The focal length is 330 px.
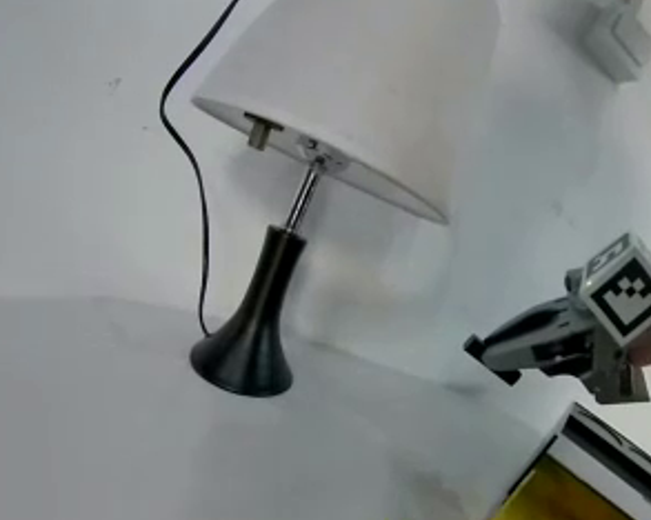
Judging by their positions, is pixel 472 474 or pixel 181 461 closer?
pixel 181 461

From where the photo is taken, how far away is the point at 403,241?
0.426m

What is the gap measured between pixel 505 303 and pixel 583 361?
0.194 meters

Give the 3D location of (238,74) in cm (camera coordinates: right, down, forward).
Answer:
(-5.1, -10.7, 19.7)

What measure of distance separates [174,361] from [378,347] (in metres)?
0.267

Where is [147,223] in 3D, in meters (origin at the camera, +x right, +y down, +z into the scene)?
(-0.207, -0.050, 0.400)

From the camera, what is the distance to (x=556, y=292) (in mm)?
449

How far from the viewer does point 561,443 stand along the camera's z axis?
25.8 centimetres

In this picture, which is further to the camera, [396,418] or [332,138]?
[396,418]

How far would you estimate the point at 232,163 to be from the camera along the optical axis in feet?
1.306

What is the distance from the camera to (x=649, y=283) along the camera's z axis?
0.204 metres

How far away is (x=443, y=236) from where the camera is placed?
42.8 centimetres

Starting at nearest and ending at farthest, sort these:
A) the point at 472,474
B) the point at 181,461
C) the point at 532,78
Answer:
the point at 181,461
the point at 472,474
the point at 532,78

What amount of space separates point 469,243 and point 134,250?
419 millimetres

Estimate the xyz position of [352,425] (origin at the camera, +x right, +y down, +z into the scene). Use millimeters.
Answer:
(21, 150, 280)

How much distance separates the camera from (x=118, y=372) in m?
0.243

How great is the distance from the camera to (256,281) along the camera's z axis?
0.294 m

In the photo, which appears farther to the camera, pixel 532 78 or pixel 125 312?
pixel 532 78

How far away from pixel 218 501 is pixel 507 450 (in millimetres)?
352

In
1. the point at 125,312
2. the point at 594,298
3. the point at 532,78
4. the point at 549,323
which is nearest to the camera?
the point at 594,298

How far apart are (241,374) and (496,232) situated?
367mm

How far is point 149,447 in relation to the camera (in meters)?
0.182

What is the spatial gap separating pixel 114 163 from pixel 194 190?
102 millimetres
